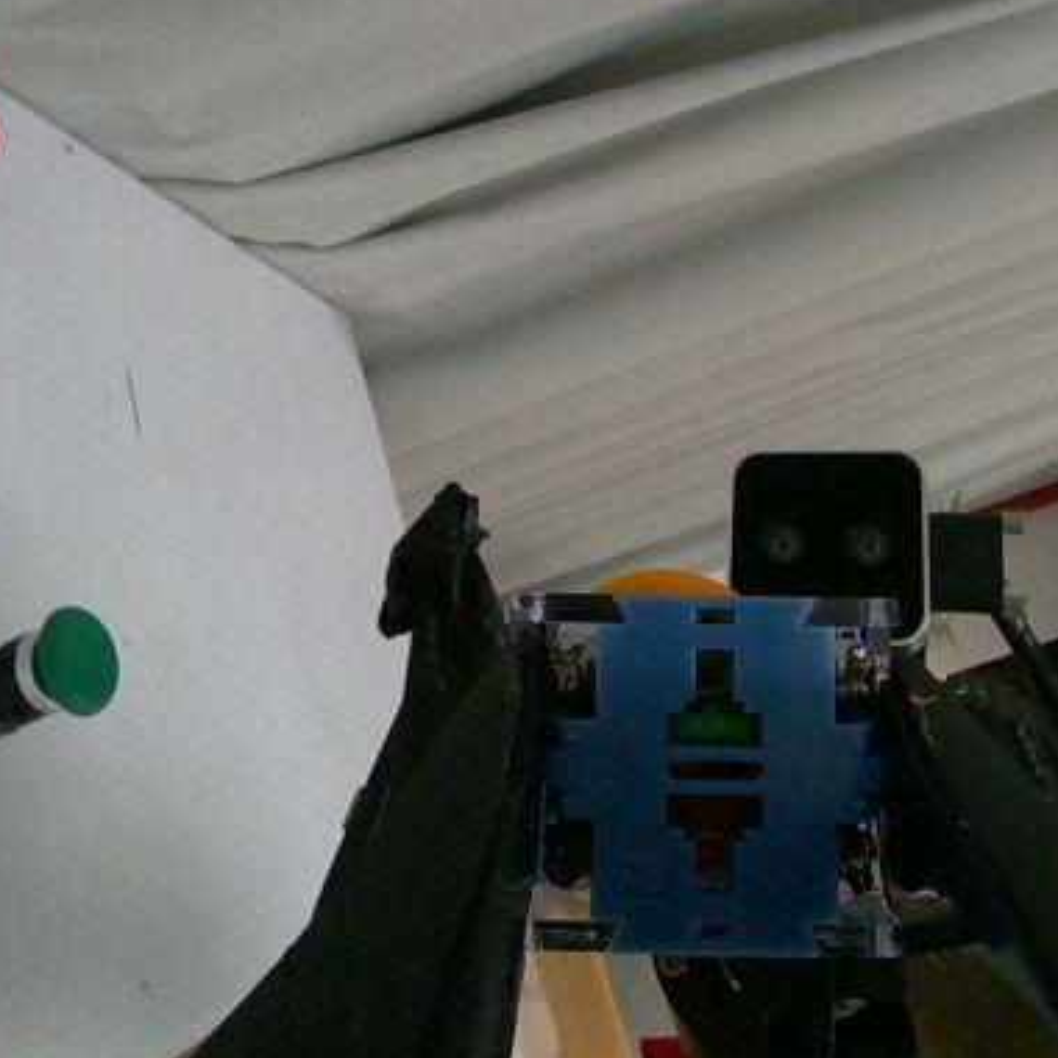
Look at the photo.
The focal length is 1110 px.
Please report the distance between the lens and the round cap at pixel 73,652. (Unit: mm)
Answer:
about 379 millimeters
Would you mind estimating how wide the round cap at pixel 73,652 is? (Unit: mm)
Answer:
about 30 millimeters
